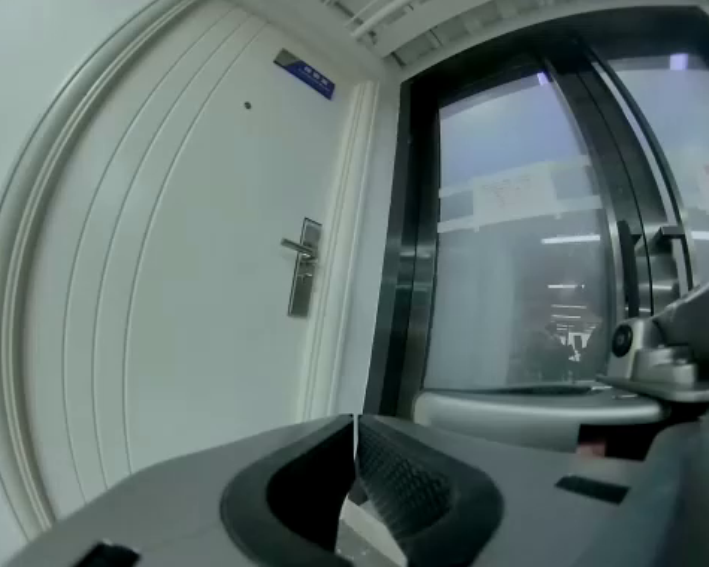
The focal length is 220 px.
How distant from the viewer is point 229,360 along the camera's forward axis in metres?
0.52

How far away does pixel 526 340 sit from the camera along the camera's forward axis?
60.2cm

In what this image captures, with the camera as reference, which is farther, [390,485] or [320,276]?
[320,276]

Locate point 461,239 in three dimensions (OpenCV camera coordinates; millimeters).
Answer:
(427, -181, 846)

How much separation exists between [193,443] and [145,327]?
0.31 m

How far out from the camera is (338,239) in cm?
75.7

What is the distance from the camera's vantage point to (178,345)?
17.18 inches

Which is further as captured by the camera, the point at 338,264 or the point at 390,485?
the point at 338,264

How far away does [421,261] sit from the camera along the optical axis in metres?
0.94

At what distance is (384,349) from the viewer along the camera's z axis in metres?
0.84

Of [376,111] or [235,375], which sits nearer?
[235,375]

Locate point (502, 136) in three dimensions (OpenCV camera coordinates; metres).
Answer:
(0.632, -0.650, 0.790)

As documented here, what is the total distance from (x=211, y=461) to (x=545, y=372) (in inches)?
32.38

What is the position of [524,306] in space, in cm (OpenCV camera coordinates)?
(55.6, 6.6, 63.1)

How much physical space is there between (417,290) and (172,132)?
0.98 meters

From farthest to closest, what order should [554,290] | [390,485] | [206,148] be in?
1. [554,290]
2. [206,148]
3. [390,485]

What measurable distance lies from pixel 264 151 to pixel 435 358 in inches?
36.49

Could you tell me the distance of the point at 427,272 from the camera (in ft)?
2.99

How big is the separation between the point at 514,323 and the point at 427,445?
2.512 feet

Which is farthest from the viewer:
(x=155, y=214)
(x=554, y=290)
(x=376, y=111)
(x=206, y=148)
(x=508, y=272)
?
(x=376, y=111)

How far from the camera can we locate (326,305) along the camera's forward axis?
0.71m

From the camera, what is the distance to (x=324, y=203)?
77.0cm

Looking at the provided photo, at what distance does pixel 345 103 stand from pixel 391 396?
1.27 metres
